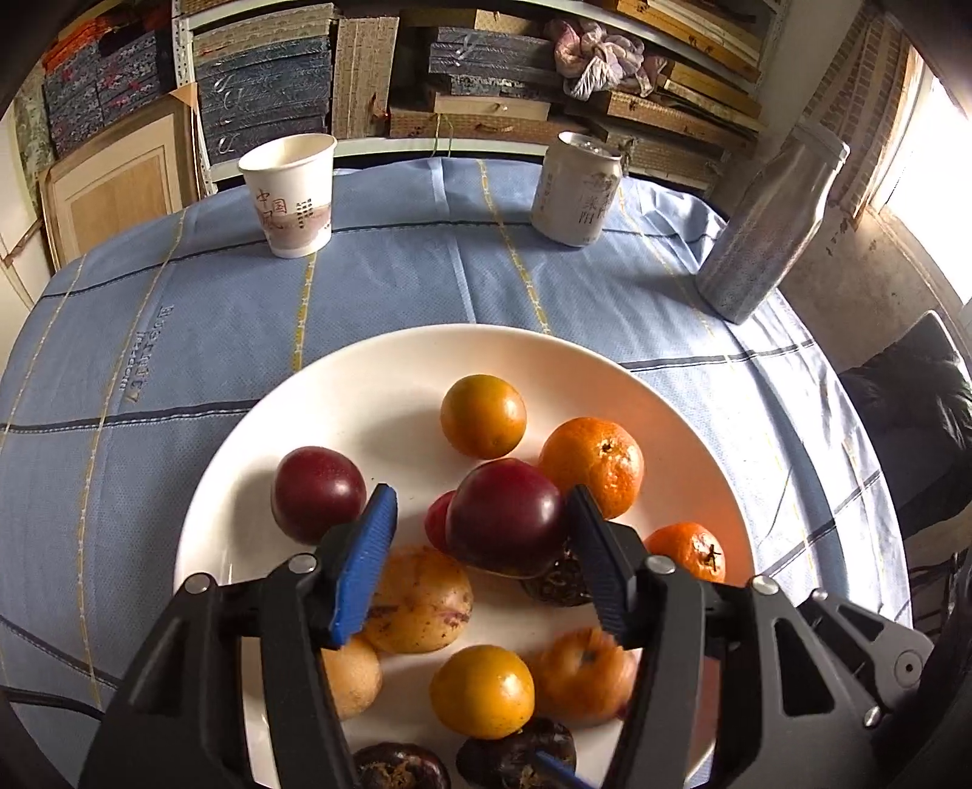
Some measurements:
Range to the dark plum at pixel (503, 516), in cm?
about 10.1 cm

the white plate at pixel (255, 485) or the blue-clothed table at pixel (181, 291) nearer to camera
the white plate

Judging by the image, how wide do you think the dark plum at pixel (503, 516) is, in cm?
about 3.7 cm

